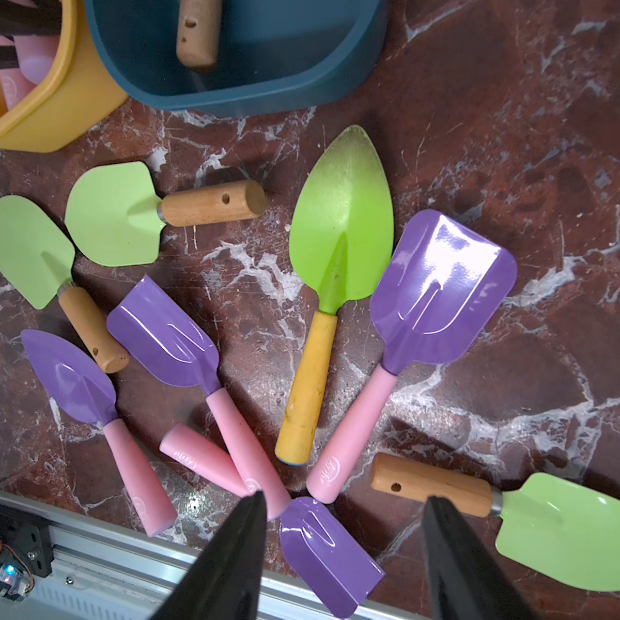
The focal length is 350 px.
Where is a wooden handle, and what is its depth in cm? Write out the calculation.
Position in the image: (400, 476)
Opposite edges: (371, 469), (491, 500)
Size in pixels = √((491 − 371)² + (500 − 469)²) = 124 px
Actual size ≈ 8.2 cm
Distance = focal length × actual size ÷ size in pixels = 350 × 8.2 ÷ 124 = 23.1 cm
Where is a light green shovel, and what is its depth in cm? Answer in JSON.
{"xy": [572, 532], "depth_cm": 23.4}
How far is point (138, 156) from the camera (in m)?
0.273
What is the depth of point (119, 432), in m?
0.319
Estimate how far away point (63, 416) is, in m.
0.356
